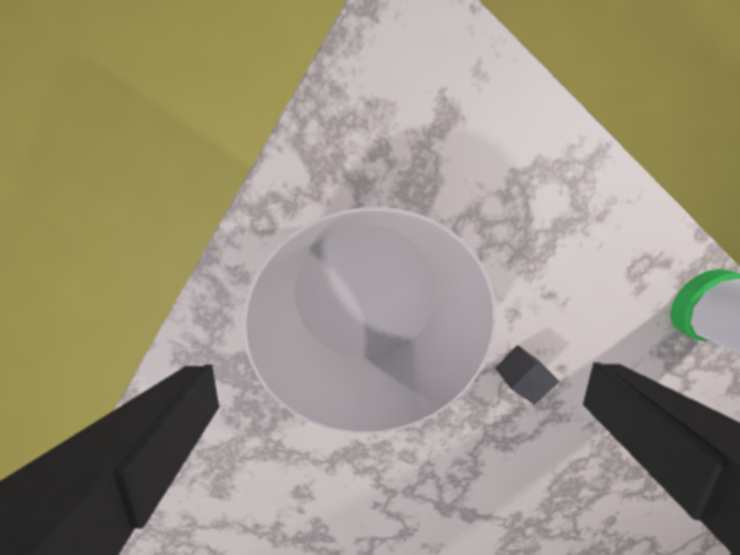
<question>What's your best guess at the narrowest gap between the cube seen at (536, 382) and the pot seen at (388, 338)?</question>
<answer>Around 98 mm.</answer>
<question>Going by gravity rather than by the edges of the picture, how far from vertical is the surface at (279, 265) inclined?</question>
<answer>Around 16 degrees.</answer>
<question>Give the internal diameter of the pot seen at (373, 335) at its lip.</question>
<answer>Around 210 mm.</answer>
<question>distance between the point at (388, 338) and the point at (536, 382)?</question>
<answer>Around 179 mm.</answer>
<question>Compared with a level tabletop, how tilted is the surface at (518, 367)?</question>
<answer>Around 89 degrees.</answer>
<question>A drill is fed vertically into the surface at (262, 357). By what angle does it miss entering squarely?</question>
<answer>Around 77 degrees.</answer>
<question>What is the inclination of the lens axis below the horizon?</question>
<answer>Around 70 degrees.</answer>
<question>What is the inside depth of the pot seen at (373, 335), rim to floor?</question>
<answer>Around 87 mm.</answer>
